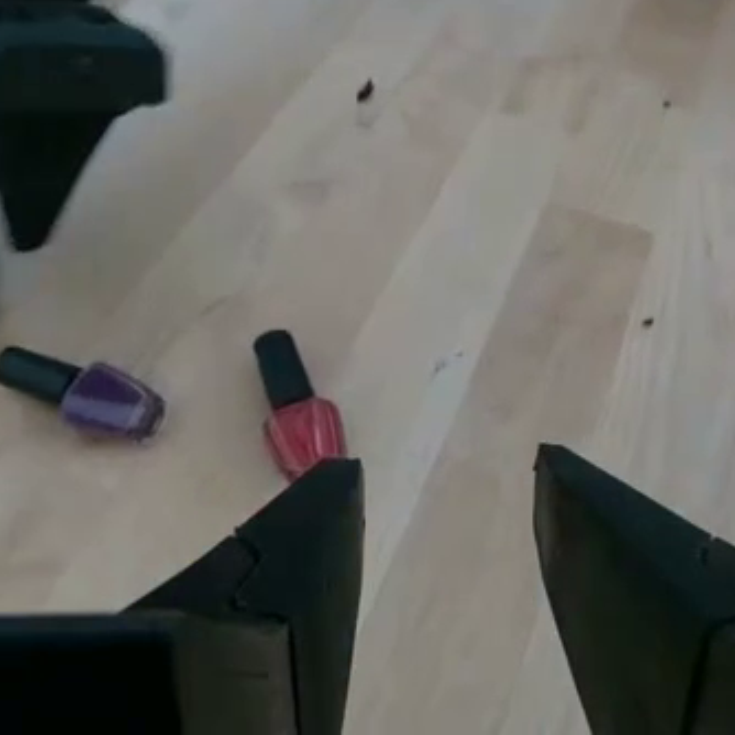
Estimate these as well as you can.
Q: If the purple bottle @ (x=113, y=406) were nudged toward the picture's centre line, which way would it travel, right or left?
A: right
Q: Is pulling the red bottle @ (x=302, y=428) to the left in the photo a way to move it away from the purple bottle @ (x=113, y=406)?
A: no
